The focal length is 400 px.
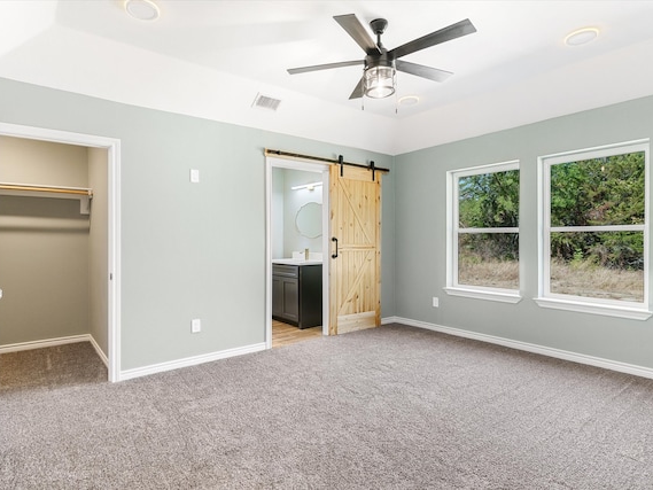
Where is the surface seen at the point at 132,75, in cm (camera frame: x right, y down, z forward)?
(-159, -139, 323)

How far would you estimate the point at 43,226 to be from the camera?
446 centimetres

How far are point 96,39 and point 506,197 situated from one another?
425 cm

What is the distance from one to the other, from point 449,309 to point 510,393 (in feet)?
6.42

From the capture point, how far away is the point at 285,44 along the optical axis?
310 cm

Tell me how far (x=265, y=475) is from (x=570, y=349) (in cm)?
335

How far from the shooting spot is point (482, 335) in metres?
4.74

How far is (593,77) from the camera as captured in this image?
11.5 feet

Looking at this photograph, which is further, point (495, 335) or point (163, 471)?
point (495, 335)

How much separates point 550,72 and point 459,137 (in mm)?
1299

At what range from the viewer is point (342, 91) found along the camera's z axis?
161 inches

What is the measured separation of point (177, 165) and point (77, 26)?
4.24 ft

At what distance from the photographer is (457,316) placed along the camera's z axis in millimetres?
4998

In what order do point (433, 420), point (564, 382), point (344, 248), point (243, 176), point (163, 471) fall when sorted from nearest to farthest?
point (163, 471)
point (433, 420)
point (564, 382)
point (243, 176)
point (344, 248)

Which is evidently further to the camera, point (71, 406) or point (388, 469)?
point (71, 406)

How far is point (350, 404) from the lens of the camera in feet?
9.63

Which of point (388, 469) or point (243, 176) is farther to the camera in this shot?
point (243, 176)

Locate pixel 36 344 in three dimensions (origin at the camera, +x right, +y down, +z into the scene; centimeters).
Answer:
(-325, 112, 439)

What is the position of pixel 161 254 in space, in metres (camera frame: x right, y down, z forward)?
(-1.52, 0.08, 3.63)

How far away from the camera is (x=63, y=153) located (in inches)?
178

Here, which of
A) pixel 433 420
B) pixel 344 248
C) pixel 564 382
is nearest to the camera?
pixel 433 420

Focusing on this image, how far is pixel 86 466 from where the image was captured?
83.5 inches

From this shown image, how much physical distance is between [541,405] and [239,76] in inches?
145
